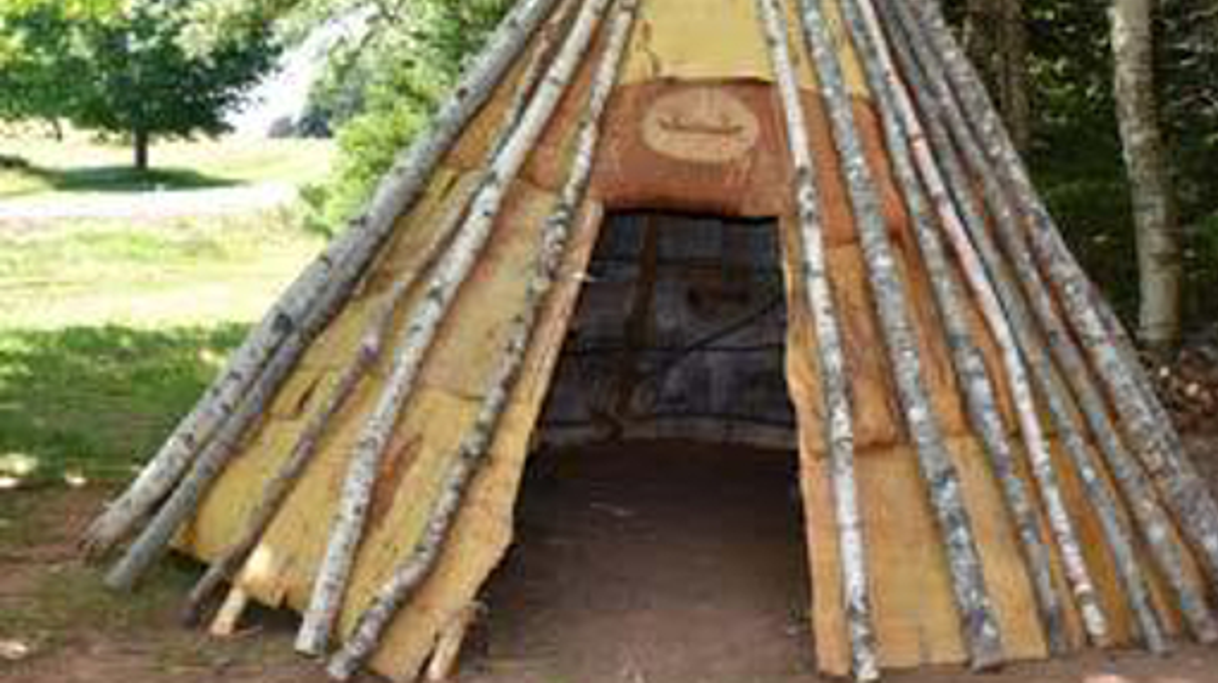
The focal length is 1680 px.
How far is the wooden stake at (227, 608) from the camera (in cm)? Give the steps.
Endpoints: (241, 586), (217, 636)
Actual size ≈ 21.1 cm
Size in pixels = √((241 − 217)² + (636 − 586)²) = 55 px
Distance = focal length × actual size / size in pixels = 1680 × 21.1 / 55 = 644.5 cm
